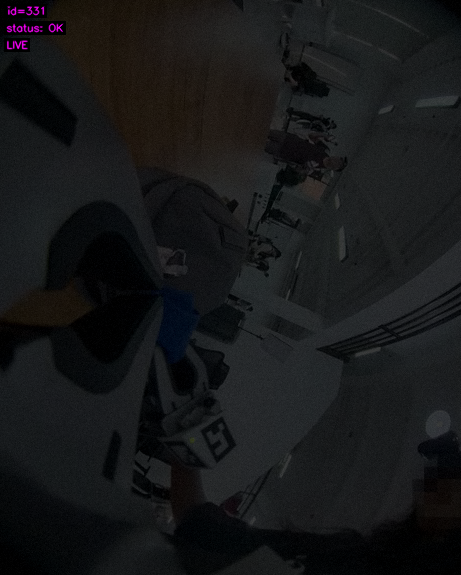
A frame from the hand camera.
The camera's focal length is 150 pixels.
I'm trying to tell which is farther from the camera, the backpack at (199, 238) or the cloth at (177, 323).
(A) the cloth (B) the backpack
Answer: (B) the backpack
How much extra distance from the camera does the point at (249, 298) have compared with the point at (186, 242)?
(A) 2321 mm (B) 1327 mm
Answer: (A) 2321 mm
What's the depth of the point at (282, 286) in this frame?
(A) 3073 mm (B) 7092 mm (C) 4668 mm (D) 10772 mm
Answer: (C) 4668 mm
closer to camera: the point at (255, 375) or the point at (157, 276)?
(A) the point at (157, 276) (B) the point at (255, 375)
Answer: (A) the point at (157, 276)
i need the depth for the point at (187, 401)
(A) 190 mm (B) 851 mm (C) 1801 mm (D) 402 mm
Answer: (A) 190 mm
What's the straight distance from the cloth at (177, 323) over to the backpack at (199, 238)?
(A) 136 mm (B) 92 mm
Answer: (A) 136 mm
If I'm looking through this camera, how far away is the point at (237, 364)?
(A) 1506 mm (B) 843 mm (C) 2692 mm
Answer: (C) 2692 mm
